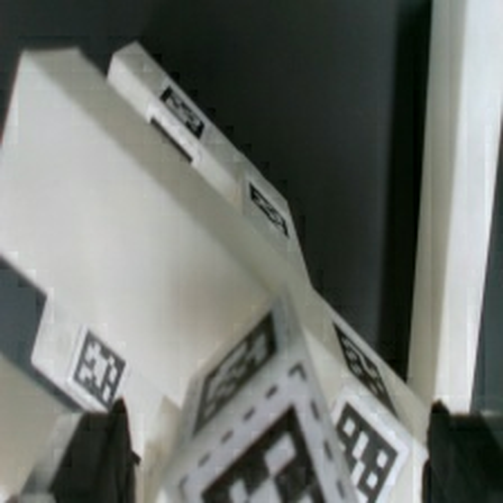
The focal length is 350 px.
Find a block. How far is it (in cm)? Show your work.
Location: (254, 421)
Edges: (180, 443), (321, 398)
Size in pixels = sqrt((321 - 180)**2 + (443 - 398)**2) = 148 px
Actual size ~ 2.8 cm
Depth = focal length * actual size / size in pixels = 350 * 2.8 / 148 = 6.6 cm
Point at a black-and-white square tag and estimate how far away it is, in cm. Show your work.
Location: (97, 371)
Edges: (78, 363), (120, 377)
Size in pixels = sqrt((120 - 78)**2 + (377 - 363)**2) = 44 px
Actual size ~ 2.0 cm
Depth = focal length * actual size / size in pixels = 350 * 2.0 / 44 = 15.9 cm
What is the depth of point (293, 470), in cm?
6.1
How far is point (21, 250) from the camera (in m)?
0.09
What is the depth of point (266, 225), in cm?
13.6
